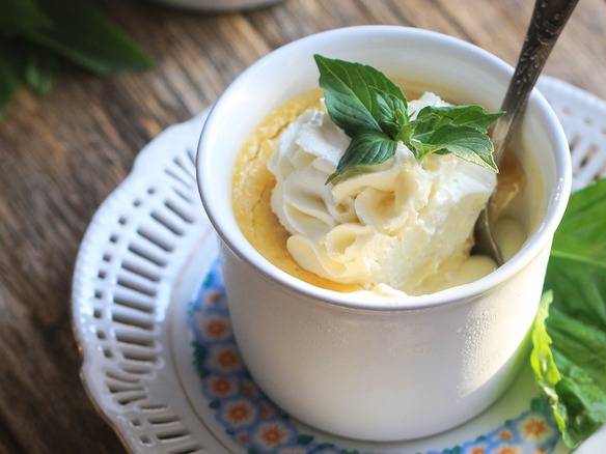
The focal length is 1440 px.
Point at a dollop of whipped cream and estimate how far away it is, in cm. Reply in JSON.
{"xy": [378, 210], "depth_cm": 31.6}
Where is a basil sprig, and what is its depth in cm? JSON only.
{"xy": [393, 121], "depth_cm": 31.6}
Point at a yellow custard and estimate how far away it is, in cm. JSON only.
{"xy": [264, 185], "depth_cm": 33.8}
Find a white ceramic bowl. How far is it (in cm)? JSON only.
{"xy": [375, 337], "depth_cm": 30.1}
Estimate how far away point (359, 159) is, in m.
0.308
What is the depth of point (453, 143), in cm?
30.9
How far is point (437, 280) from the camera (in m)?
0.331
